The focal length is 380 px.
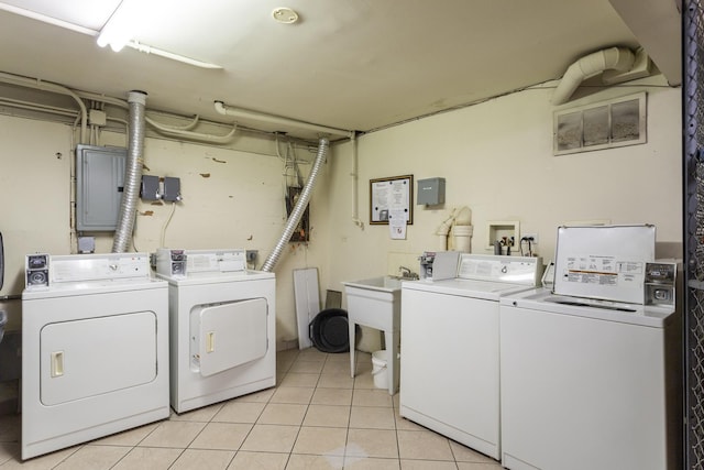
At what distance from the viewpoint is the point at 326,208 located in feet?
14.4

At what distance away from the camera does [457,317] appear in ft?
7.23

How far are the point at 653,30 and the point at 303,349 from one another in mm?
3694

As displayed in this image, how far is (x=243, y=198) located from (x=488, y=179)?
2.29 m

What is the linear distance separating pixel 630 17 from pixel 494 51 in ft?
2.47

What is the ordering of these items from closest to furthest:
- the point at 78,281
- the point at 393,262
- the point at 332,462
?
the point at 332,462
the point at 78,281
the point at 393,262

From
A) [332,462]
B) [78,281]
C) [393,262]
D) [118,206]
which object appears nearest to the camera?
[332,462]

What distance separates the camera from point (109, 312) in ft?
7.55

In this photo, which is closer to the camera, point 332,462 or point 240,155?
point 332,462

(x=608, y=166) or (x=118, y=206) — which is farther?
(x=118, y=206)

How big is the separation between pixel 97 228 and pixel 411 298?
2397mm

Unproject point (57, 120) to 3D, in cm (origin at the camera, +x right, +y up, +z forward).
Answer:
(-215, 84, 276)

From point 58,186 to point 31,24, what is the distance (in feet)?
4.15

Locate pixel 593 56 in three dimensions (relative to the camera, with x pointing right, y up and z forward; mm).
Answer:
(1314, 970, 2055)

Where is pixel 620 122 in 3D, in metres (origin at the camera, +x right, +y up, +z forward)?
(1.59, 0.66, 2.23)

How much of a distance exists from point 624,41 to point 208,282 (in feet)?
9.44

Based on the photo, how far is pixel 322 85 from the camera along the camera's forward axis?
8.75 feet

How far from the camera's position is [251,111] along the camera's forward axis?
3.24 meters

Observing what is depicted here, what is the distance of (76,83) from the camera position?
8.57 feet

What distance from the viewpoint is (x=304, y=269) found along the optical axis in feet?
13.8

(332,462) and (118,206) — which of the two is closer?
(332,462)

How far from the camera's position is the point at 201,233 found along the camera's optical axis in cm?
347

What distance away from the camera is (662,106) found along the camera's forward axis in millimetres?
2094
